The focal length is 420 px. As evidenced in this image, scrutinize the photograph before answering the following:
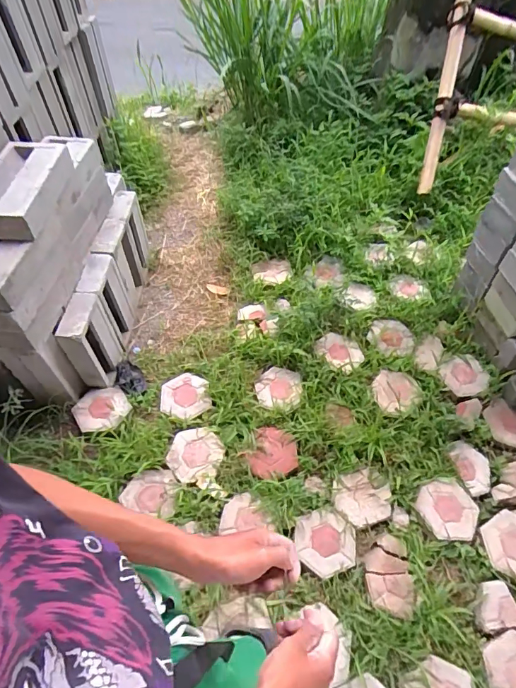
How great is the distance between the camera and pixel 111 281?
1580mm

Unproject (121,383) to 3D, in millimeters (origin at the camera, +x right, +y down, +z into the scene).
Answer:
(-541, 156, 1670)

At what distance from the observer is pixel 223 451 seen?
1518 millimetres

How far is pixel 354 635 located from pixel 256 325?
3.746 feet

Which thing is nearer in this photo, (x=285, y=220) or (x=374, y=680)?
(x=374, y=680)

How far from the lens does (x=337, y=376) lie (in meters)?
1.649

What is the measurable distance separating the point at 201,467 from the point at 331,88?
2105mm

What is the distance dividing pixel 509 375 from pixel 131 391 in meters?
1.460

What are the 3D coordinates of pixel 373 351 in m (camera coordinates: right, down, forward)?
(0.482, 0.031, 1.751)

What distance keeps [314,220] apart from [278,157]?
17.70 inches

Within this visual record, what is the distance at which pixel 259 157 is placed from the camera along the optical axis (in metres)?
2.317

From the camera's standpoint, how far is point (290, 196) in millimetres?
2008

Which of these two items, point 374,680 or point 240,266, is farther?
point 240,266

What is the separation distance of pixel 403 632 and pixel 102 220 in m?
1.746

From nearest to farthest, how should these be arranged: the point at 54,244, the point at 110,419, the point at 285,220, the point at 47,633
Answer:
the point at 47,633 → the point at 54,244 → the point at 110,419 → the point at 285,220

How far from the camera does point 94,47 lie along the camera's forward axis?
159.5 cm

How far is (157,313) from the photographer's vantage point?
1932 millimetres

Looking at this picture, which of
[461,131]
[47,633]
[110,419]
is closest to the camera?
[47,633]

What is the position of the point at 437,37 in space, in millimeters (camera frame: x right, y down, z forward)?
(972, -1660, 2269)

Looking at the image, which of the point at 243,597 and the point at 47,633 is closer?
the point at 47,633

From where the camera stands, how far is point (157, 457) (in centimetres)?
148.3

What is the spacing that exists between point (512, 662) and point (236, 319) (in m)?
1.457

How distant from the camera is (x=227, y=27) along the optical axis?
1.985 metres
